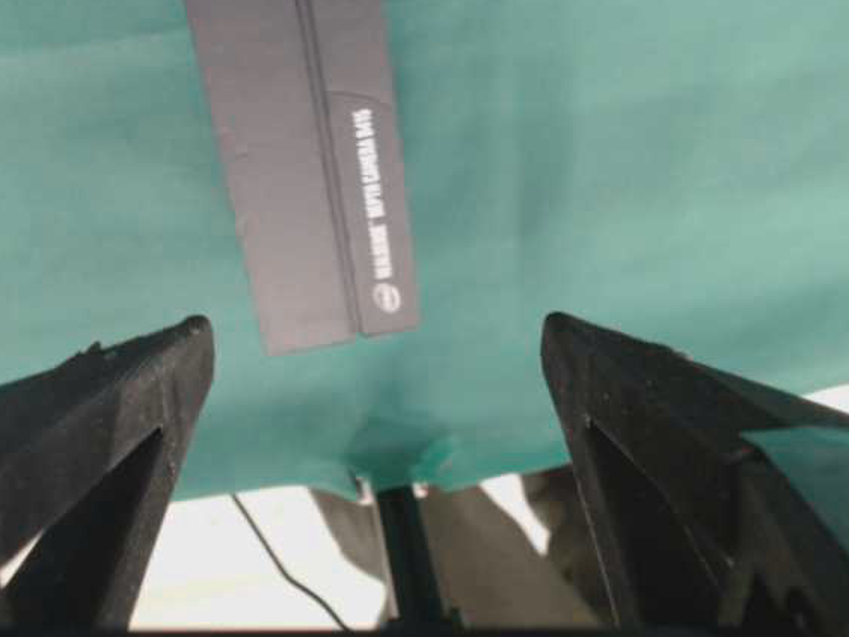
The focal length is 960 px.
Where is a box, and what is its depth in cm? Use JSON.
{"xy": [302, 144], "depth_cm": 28.6}
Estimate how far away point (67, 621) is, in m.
0.125
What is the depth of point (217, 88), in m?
0.274
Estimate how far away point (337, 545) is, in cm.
49.3
